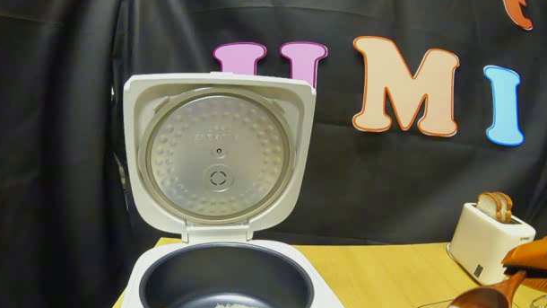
Find out if the point at (61, 101) is farther than 700 mm from the camera
Return JSON.
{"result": false}
i need the depth for the point at (436, 299)
[millimetres] Return JSON.
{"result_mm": 430}
Given the point at (25, 79) and the point at (432, 171), return the one farther from the camera. Return JSON.
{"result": "point at (432, 171)"}
What's the distance from my viewpoint to the point at (401, 24)? [millimetres] Return JSON.
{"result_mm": 658}
How far away from the viewer does the point at (153, 294) sit? [millimetres] Return JSON.
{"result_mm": 259}
